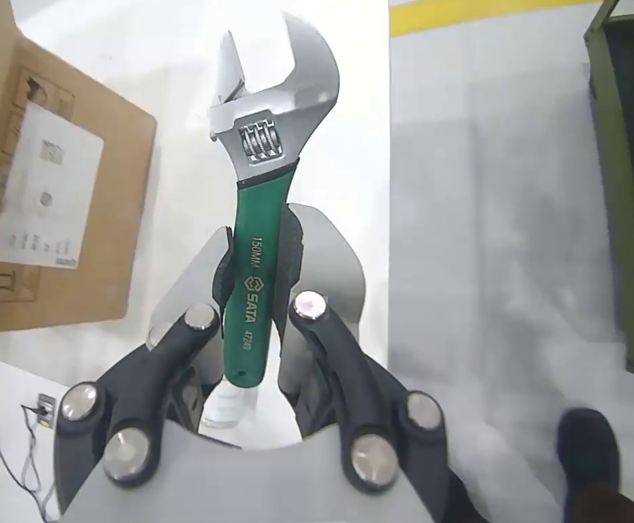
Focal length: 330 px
> I'd like to know which is nearer the camera: the spot at pixel 58,177 or the adjustable wrench located at 272,110.
The adjustable wrench located at 272,110
> So which is further, the spot at pixel 570,334 or the spot at pixel 279,42?
The spot at pixel 570,334
> How far off is the spot at pixel 461,294 from whoever took this picture?
82.1 cm
> Which is closer to the camera if you compare the spot at pixel 21,461 and the spot at pixel 555,464?
The spot at pixel 555,464
> depth of the spot at pixel 489,327
80.1 cm
